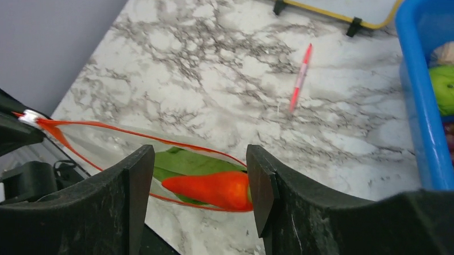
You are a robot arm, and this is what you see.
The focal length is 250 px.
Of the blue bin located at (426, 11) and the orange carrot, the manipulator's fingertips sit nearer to the orange carrot.
